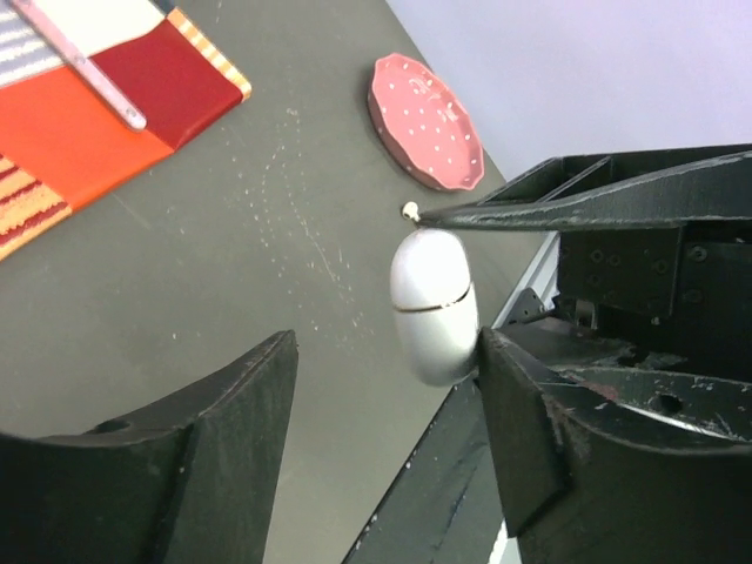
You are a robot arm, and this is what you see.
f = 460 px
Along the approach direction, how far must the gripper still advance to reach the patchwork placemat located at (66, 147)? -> 0.169 m along the approach axis.
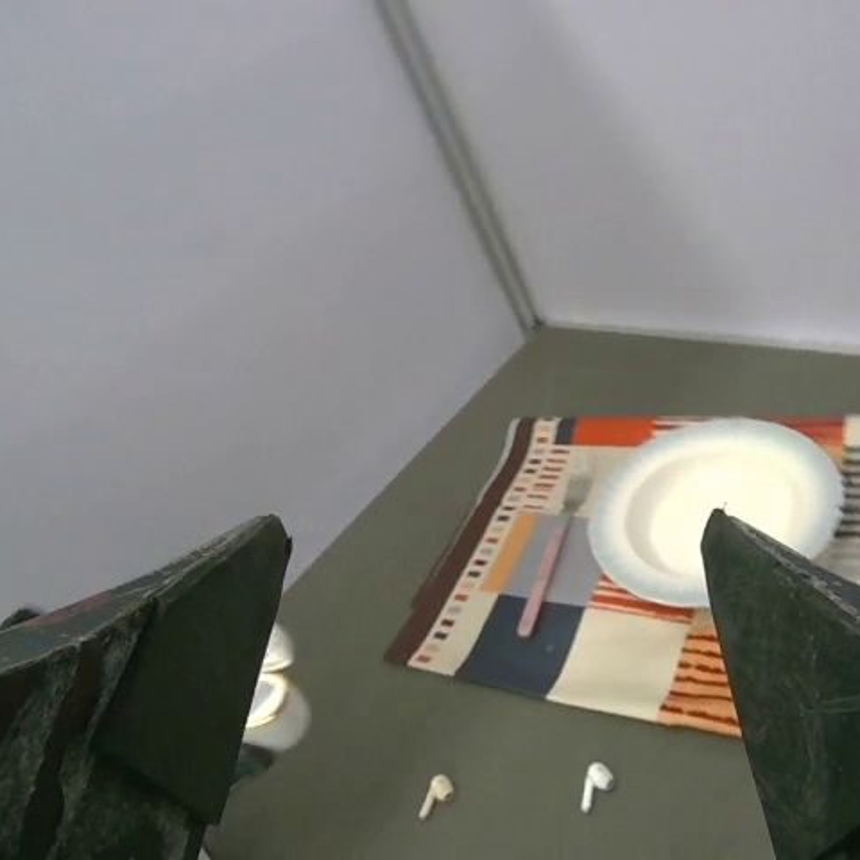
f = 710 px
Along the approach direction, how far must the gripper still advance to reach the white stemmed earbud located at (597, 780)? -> 0.046 m along the approach axis.
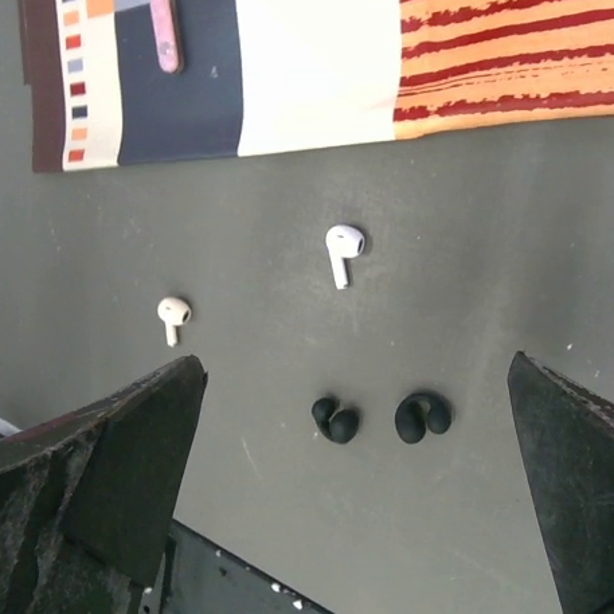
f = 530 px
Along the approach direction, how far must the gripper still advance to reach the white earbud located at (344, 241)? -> 0.103 m along the approach axis.
